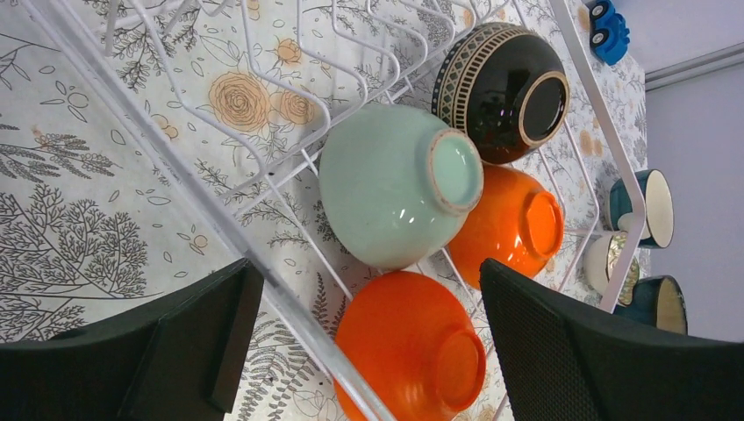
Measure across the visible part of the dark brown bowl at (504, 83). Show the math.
Real span ~ 9.9 cm
Opposite edges: (454, 44), (552, 137)
Span in pixels = sqrt((552 - 454)**2 + (137 - 44)**2) = 135 px
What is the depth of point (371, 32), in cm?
31.7
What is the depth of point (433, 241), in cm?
23.2
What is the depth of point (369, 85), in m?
0.311
